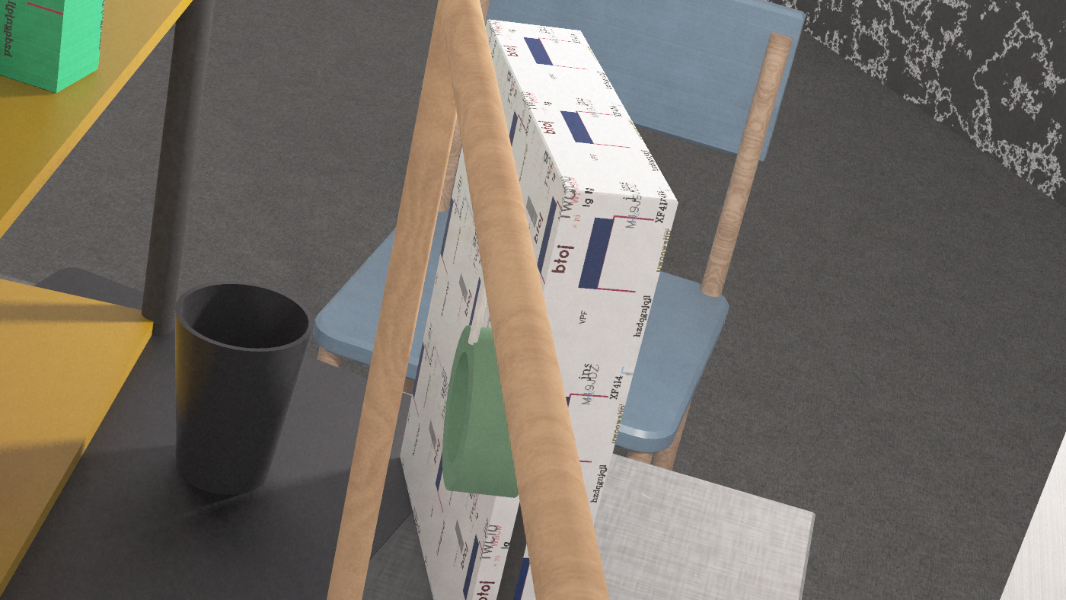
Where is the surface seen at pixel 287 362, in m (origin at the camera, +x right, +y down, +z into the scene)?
(-0.128, 0.033, 0.982)

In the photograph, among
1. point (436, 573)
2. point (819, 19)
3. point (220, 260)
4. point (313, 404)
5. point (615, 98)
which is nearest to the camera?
point (615, 98)

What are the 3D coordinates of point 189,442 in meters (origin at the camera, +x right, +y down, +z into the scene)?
(-0.183, 0.076, 1.005)

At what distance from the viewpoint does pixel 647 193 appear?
80.8 centimetres

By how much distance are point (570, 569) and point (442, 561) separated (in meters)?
0.609

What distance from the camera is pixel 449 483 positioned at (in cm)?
53.2

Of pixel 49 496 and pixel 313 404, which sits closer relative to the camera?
pixel 49 496

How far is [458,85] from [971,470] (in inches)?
105.48

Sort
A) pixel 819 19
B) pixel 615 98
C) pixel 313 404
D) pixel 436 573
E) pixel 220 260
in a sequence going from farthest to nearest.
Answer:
pixel 819 19, pixel 220 260, pixel 313 404, pixel 436 573, pixel 615 98

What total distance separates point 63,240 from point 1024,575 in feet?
7.815

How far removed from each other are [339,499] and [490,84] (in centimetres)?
50.5

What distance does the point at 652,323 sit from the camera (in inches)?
92.53

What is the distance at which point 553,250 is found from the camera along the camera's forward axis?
80.8 cm

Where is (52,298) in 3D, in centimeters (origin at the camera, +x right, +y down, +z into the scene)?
(-29.1, -0.1, 114.4)

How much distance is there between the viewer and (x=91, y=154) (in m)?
3.494

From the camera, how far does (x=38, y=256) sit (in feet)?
10.252

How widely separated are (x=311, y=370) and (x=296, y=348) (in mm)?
169

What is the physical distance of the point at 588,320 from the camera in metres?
0.829

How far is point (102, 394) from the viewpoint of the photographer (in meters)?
1.063

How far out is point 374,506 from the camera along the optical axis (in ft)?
2.435

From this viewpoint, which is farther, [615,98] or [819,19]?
[819,19]

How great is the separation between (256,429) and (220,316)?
0.070m

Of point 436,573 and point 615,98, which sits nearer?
point 615,98
